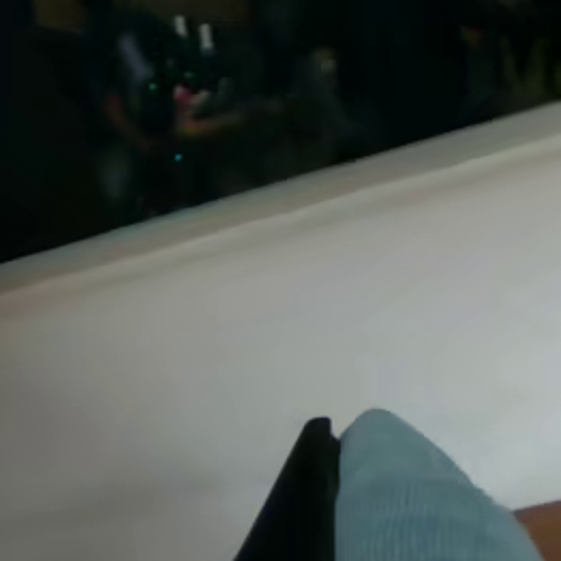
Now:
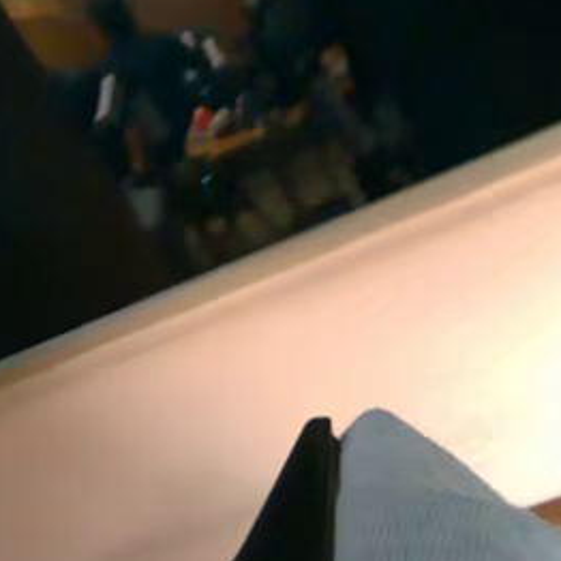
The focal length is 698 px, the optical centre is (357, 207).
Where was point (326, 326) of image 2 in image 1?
[295, 288]
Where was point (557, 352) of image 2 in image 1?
[541, 347]
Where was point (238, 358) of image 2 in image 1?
[193, 313]
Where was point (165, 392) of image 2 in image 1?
[106, 343]
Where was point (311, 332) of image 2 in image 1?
[277, 293]
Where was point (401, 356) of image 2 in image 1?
[372, 332]
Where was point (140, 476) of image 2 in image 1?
[65, 435]
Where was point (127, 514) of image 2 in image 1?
[45, 477]
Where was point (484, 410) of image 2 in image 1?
[454, 403]
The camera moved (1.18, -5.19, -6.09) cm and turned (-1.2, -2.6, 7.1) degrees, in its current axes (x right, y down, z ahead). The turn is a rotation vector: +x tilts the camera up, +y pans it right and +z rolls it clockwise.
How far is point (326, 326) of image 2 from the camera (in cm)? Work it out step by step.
Same point in image 1: (295, 288)
Lens distortion: small
Without the rotation = (295, 288) rotated by (1.2, 2.6, -7.1) degrees = (336, 278)
Disparity in y = 278 - 326 = -48 px
Pixels from centre = 278 - 207 = 71 px
Depth = (focal length × move down - pixels from centre × move ahead) / disparity = (698 × (-5.19) - 71 × (-6.09)) / (-48) = (-3622.62 - (-432.39)) / (-48) = -3190.23 / (-48) = 66.5 cm
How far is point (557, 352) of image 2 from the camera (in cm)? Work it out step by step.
Same point in image 1: (541, 347)
Lens distortion: small
Without the rotation = (541, 347) rotated by (1.2, 2.6, -7.1) degrees = (590, 308)
Disparity in y = 308 - 352 = -44 px
Pixels from centre = 308 - 207 = 101 px
Depth = (focal length × move down - pixels from centre × move ahead) / disparity = (698 × (-5.19) - 101 × (-6.09)) / (-44) = (-3622.62 - (-615.09)) / (-44) = -3007.53 / (-44) = 68.4 cm
